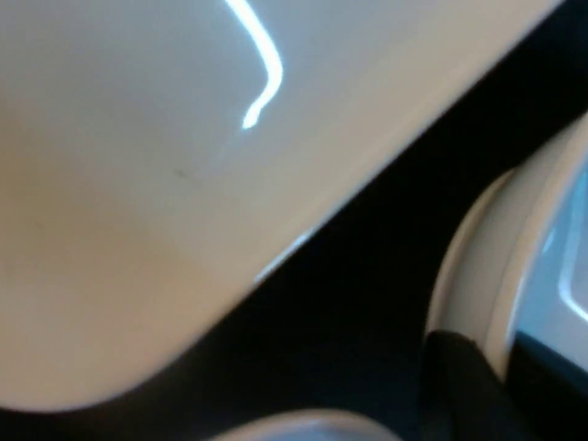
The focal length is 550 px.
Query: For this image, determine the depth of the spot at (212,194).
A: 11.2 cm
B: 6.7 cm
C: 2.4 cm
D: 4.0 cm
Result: A
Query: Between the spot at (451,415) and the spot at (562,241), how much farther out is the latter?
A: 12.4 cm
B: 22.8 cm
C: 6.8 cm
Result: C
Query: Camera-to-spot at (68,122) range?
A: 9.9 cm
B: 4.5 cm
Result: A
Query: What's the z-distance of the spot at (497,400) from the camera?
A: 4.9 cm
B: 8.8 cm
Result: B
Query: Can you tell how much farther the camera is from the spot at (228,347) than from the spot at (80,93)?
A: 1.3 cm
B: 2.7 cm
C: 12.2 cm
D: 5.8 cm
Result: B
